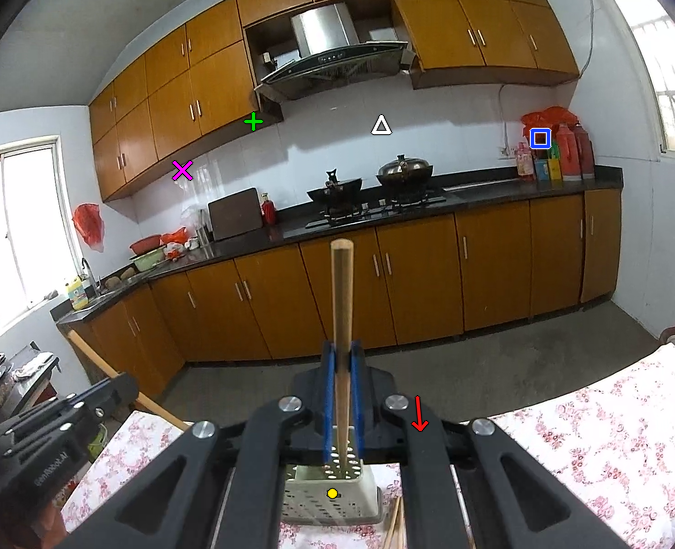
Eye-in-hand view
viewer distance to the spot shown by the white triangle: 155cm.
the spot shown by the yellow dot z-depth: 19cm.
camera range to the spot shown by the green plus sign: 145cm.
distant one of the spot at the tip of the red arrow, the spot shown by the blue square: The spot shown by the blue square.
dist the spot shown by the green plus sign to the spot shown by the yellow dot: 175cm.
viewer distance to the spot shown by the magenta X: 184cm.
